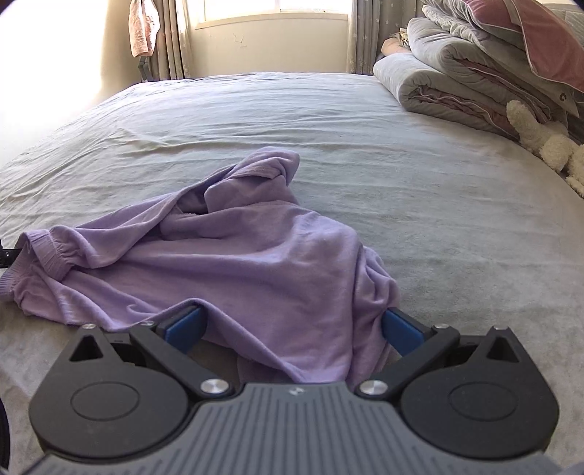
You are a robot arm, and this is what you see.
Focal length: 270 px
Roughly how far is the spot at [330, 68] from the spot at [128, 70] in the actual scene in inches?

They're about 72.2 inches apart.

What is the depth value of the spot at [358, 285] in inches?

Somewhere near 5.3 inches.

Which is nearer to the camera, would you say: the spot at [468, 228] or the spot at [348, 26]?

The spot at [468, 228] is nearer.

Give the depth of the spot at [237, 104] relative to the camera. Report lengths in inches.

Depth: 24.8 inches.

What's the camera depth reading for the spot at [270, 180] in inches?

7.6 inches.

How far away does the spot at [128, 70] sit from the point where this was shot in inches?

The camera is 68.7 inches from the spot at [128, 70].

